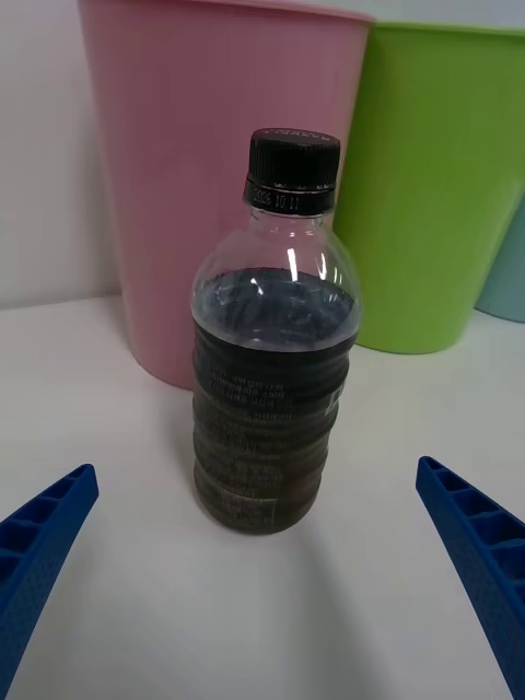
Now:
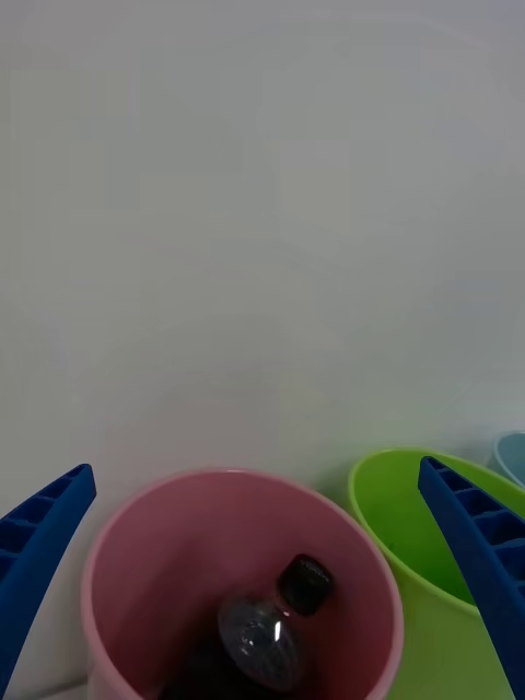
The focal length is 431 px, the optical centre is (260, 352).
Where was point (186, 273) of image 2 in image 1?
out of view
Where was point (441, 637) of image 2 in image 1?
[428, 92]
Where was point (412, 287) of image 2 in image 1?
out of view
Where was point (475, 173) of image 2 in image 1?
out of view
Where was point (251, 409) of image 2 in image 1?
out of view
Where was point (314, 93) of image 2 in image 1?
out of view
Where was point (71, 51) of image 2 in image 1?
out of view
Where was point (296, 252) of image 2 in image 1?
out of view
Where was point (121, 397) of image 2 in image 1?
out of view
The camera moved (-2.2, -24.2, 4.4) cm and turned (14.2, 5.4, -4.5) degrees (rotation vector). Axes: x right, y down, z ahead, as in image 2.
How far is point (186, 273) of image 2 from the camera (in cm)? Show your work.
Match in image 1: out of view, so can't triangulate
Depth by eye ~ 25.6 cm
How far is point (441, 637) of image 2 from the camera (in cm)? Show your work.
Match in image 1: (428, 92)
Lens distortion: small
With the camera's turn undone = (428, 92) rotated by (-14.2, -5.4, 4.5) degrees = (382, 237)
Shift in y = 237 - 637 = -400 px
Pixels from centre = 237 - 352 = -115 px
Depth = (focal length * move down - pixels from centre * move ahead) / shift = (431 * (-24.2) - (-115) * 4.4) / (-400) = (-10430.2 - (-506)) / (-400) = -9924.2 / (-400) = 24.8 cm
